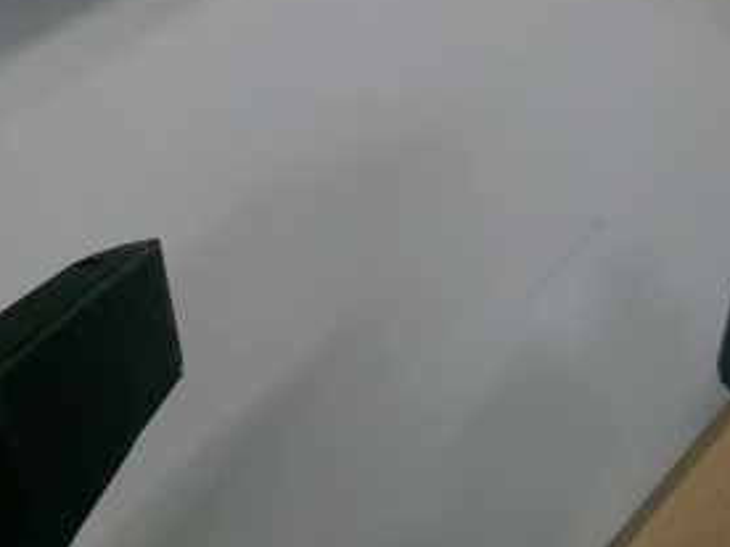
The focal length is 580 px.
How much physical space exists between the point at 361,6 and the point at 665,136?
98mm

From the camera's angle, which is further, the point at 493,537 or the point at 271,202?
the point at 271,202

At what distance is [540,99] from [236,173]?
0.08 m

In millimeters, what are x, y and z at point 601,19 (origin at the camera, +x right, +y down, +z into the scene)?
(70, -75, 165)

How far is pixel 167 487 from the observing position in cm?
11.7

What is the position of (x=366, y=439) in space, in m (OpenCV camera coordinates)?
(0.001, 0.034, 0.116)

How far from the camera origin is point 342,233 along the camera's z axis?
5.51 inches

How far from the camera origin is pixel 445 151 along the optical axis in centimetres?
14.8

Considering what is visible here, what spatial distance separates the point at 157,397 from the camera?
9.1cm

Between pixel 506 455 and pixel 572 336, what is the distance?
0.098 ft

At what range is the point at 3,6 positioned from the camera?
0.20 meters

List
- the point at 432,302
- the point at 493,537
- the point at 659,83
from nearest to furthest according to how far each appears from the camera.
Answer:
the point at 493,537
the point at 432,302
the point at 659,83

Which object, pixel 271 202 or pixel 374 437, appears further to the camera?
pixel 271 202

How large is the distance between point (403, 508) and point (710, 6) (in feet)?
0.54

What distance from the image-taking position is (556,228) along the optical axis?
0.13 m

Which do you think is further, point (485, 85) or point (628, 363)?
point (485, 85)

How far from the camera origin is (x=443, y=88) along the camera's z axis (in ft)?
0.52

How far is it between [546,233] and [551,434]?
1.87 inches

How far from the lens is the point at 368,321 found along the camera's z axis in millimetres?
129

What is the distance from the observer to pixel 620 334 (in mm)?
120

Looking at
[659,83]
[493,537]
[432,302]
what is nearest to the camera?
[493,537]

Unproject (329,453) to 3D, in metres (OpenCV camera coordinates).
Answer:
(-0.007, 0.036, 0.116)

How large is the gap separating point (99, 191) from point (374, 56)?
0.08 metres
